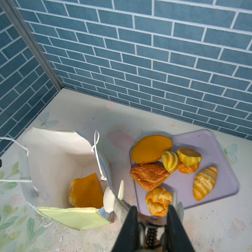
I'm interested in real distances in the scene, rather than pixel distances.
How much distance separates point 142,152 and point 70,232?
0.343 meters

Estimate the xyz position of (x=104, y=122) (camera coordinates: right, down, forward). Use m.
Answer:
(-0.097, -0.013, 0.720)

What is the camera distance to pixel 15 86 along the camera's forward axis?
740mm

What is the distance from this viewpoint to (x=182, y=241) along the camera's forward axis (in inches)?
2.34

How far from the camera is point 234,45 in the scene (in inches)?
13.99

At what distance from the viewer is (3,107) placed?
72.2 centimetres

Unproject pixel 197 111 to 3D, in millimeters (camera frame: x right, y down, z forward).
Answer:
(319, -58, 586)

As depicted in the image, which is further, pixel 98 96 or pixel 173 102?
pixel 98 96

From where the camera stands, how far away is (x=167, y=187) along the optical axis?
50.9 centimetres

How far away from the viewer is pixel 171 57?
1.558 ft

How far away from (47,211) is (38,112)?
0.690 metres

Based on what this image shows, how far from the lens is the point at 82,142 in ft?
1.416

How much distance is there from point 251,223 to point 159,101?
54.8 cm

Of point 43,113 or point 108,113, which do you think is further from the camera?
point 43,113

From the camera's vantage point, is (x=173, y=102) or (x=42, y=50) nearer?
(x=173, y=102)

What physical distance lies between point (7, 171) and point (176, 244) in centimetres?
78.5

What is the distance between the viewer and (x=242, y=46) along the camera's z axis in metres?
0.348
